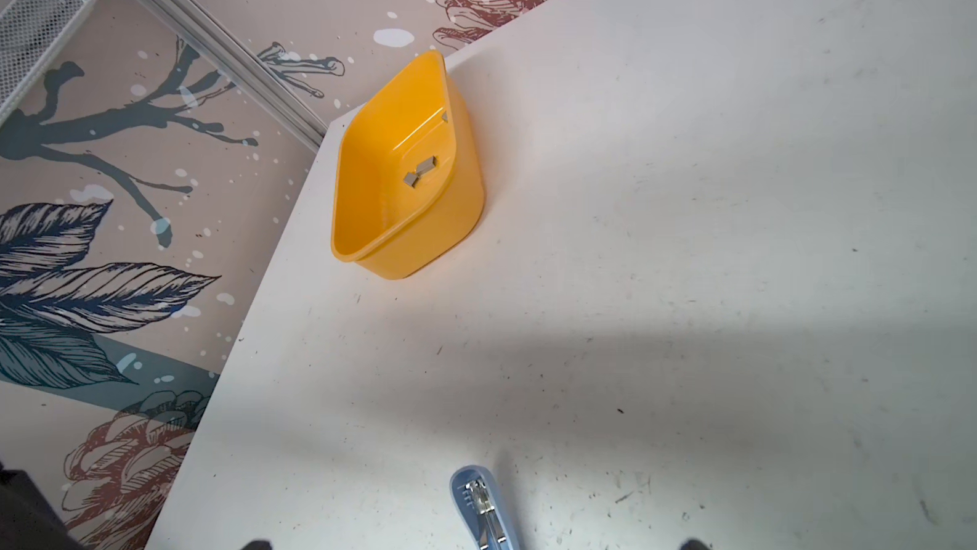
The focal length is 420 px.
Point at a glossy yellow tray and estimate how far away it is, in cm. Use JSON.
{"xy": [389, 135], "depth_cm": 54.0}
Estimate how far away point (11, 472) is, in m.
0.121
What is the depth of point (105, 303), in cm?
57.7
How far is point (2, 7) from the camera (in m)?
0.473
